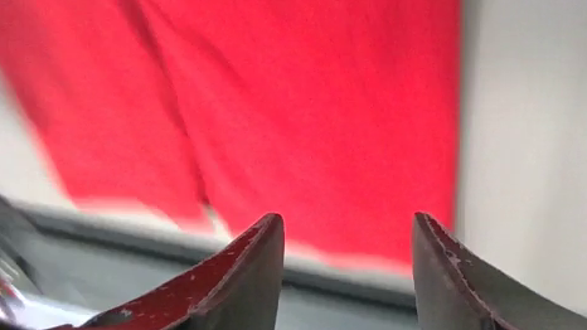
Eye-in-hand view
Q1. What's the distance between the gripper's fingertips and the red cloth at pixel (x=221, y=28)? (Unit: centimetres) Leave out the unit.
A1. 10.5

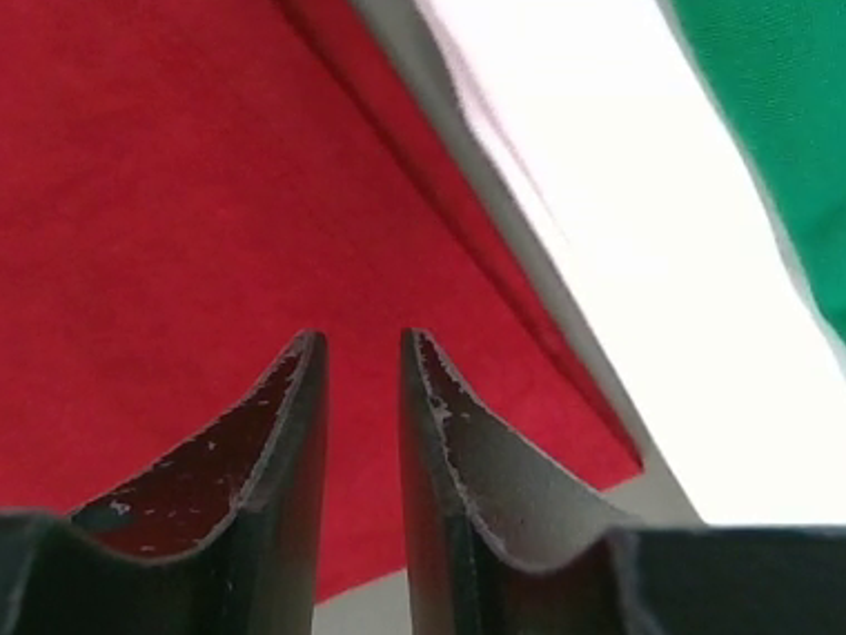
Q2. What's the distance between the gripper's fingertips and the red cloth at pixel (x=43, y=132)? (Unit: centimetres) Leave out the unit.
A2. 7.6

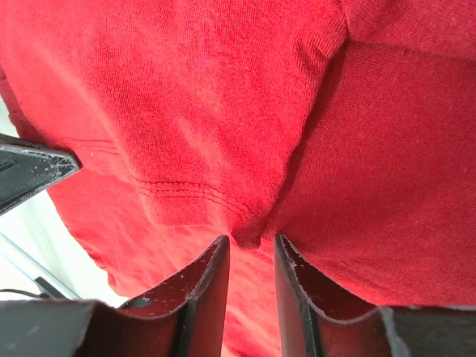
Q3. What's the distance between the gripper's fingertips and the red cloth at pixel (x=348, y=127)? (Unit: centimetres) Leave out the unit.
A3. 7.2

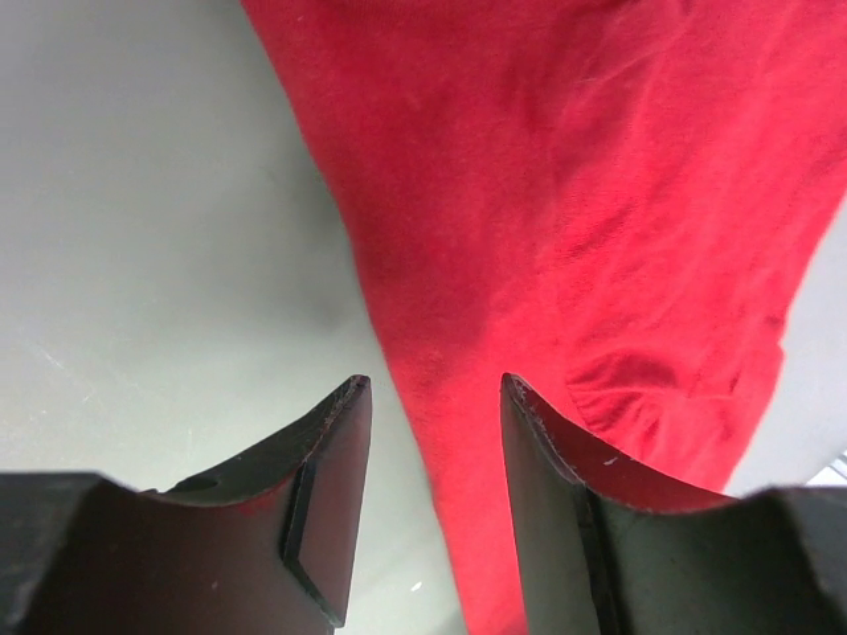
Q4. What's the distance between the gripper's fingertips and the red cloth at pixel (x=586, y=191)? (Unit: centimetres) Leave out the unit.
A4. 7.9

